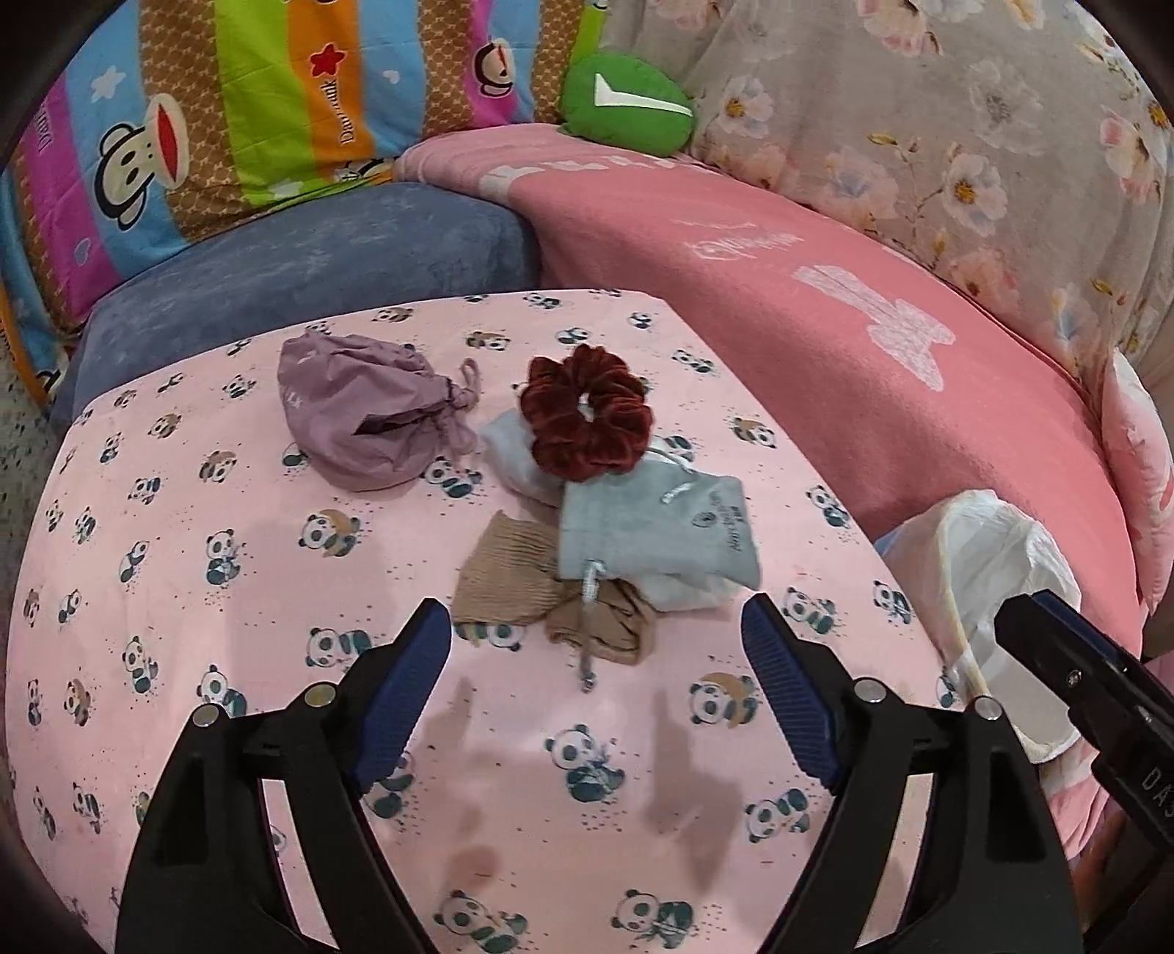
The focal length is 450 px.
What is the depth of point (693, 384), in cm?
34.4
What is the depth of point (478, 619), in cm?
19.4
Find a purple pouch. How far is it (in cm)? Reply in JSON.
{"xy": [373, 415], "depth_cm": 19.7}
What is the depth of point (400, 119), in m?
0.610
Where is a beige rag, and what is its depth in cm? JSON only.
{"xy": [617, 624], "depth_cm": 19.5}
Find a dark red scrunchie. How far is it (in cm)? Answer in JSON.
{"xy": [577, 448], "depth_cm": 19.8}
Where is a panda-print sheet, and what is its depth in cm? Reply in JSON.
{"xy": [646, 813], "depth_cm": 15.1}
